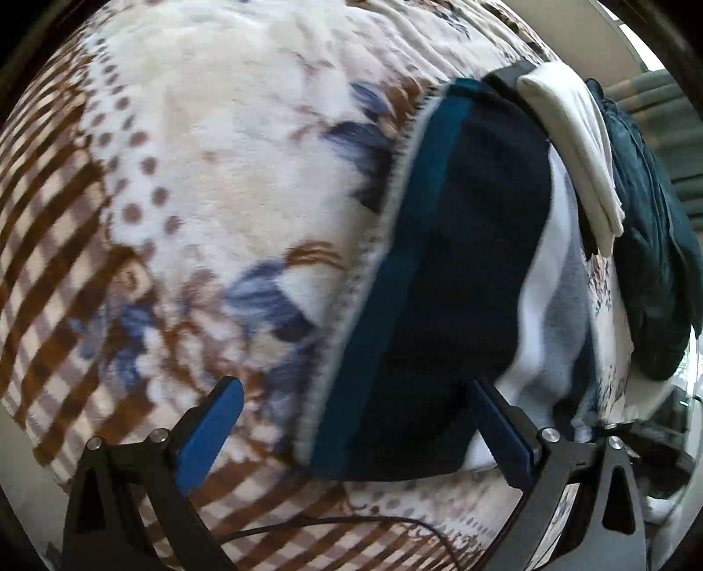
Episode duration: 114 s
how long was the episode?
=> The episode lasted 114 s.
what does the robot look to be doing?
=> It seems to be handling or folding clothes on a blanket.
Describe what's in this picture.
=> Two gripper fingers with blue pads are over a striped knit item lying on a floral and checked blanket, with more fabric items at the upper right.
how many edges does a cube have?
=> 12 edges
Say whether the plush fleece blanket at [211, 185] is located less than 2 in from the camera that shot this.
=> No
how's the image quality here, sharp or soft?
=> A bit soft, but usable
